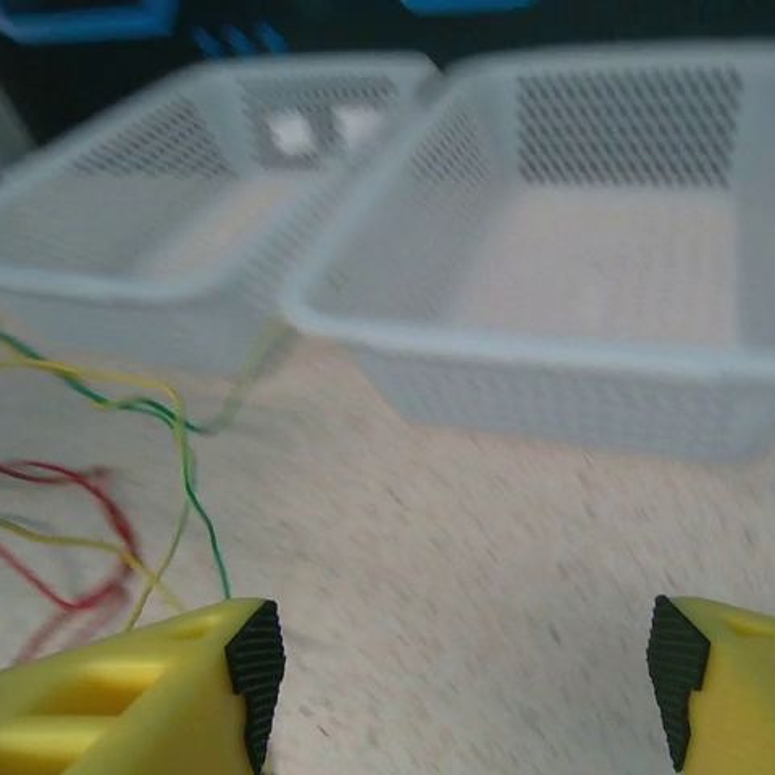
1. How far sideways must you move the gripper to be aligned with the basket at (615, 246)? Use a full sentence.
The side offset from the fingertips to the basket at (615, 246) works out to 4.6 inches right.
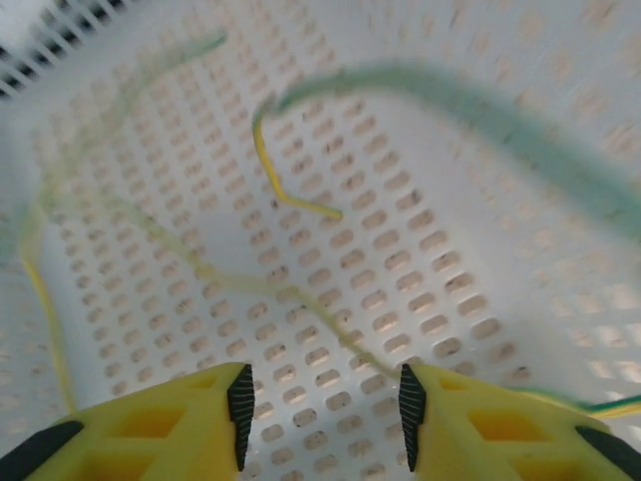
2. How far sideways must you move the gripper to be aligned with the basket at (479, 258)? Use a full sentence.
The side offset from the fingertips to the basket works out to 2.3 inches right.
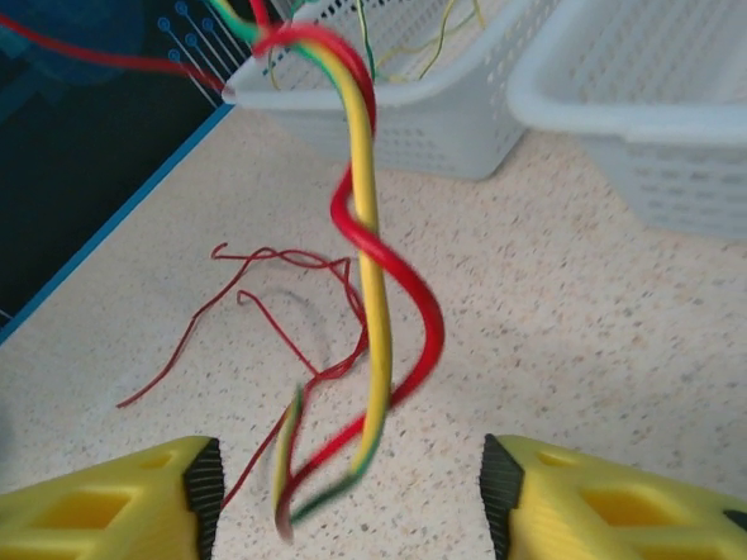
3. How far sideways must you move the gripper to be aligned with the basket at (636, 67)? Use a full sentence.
The side offset from the fingertips to the basket at (636, 67) works out to 5.8 inches right.
